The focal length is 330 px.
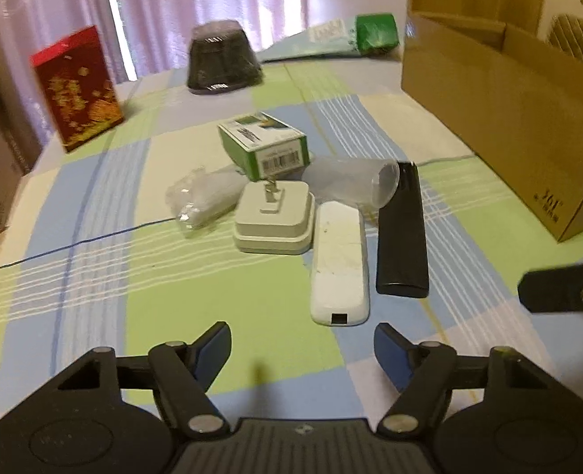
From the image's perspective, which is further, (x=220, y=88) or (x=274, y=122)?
(x=220, y=88)

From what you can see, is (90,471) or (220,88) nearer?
(90,471)

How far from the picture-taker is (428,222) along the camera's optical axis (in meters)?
0.273

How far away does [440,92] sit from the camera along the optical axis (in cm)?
36.5

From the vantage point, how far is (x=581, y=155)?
0.190 metres

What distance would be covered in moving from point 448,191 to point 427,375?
264 millimetres

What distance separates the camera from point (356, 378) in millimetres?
188

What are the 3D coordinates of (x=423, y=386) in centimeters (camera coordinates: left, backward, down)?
(-3.2, -7.2, 3.7)

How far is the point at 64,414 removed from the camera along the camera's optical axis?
0.172 ft

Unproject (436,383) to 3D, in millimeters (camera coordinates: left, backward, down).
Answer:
(-36, -72, 37)

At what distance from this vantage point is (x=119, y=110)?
1.399ft

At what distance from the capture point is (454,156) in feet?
1.103

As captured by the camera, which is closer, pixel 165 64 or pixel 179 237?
pixel 179 237

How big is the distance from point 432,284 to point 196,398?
0.205 m

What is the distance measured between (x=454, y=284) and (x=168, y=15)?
1468mm

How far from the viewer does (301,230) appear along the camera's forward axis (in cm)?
25.0

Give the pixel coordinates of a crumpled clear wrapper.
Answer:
[204,199]

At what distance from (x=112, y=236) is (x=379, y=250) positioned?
24.2 centimetres
